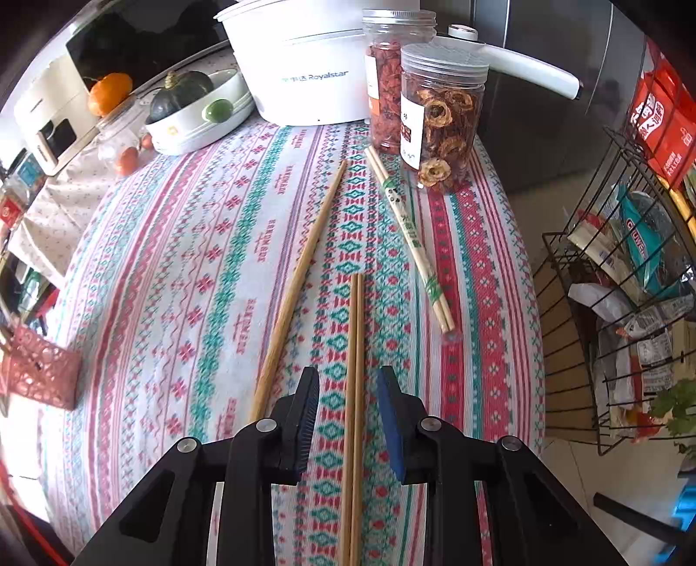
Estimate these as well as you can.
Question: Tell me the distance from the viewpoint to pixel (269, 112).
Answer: Approx. 24.6 cm.

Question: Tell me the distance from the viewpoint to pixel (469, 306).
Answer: Approx. 16.2 cm.

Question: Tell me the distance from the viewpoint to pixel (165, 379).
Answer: Approx. 16.4 cm.

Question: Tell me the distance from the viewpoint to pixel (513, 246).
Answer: Approx. 17.8 cm.

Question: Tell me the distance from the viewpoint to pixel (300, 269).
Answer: Approx. 18.2 cm.

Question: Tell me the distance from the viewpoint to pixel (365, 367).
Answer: Approx. 15.7 cm.

